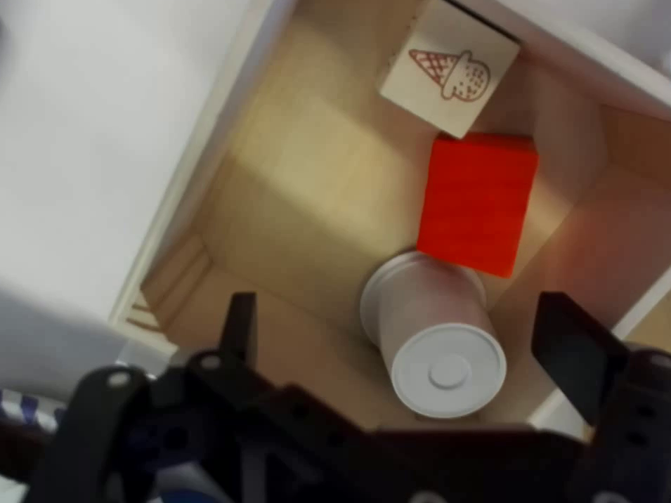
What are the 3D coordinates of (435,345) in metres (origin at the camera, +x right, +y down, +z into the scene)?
(0.033, 0.031, 0.173)

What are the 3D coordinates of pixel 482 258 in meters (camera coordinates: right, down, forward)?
(0.052, 0.003, 0.189)

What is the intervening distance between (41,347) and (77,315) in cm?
2.8

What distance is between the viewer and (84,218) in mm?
210

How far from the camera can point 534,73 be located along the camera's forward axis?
18.6cm

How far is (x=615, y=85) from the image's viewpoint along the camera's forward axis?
143mm

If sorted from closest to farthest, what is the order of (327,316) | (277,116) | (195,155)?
(195,155) → (277,116) → (327,316)

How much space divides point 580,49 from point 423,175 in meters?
0.08

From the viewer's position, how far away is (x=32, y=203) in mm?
207

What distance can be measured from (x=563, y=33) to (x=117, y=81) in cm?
15.1

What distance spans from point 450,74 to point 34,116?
0.515ft

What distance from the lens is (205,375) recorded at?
108mm

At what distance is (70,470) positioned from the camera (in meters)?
0.08

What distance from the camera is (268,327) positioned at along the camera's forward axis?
201 millimetres

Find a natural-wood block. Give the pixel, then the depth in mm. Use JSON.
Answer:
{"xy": [450, 68], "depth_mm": 157}

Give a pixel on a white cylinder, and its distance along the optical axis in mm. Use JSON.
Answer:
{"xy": [447, 370], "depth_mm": 177}

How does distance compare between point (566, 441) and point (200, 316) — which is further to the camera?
point (200, 316)

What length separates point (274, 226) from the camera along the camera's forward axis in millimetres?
208

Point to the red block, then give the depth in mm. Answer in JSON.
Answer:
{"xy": [478, 201], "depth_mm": 183}

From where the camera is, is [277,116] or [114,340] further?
[114,340]
